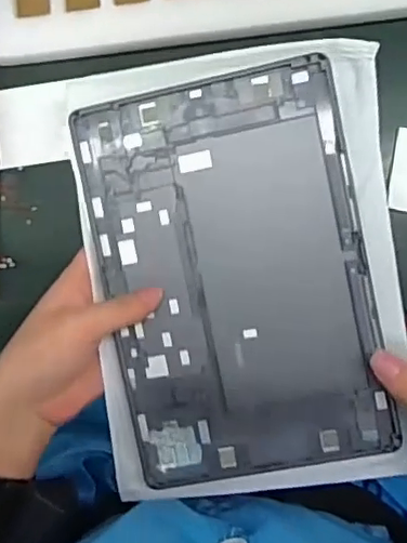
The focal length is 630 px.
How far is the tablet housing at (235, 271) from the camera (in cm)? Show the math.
Endpoints: (190, 82), (265, 473)
True span ≈ 25.7 cm
Span in the image = √((265 − 190)² + (473 − 82)²) = 398 px
Depth = focal length × true span / span in the image = 630 × 25.7 / 398 = 40.7 cm
